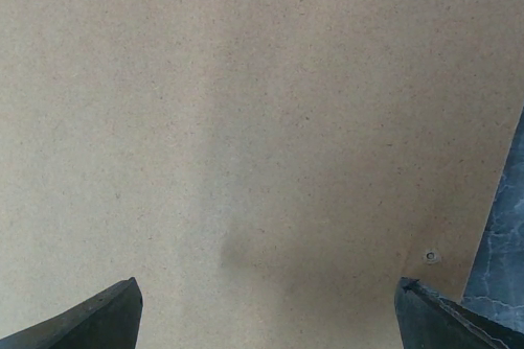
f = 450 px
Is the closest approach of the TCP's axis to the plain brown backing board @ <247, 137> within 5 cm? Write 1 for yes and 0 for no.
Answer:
1
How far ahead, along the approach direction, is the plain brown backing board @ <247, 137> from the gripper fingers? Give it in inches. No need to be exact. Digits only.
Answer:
2
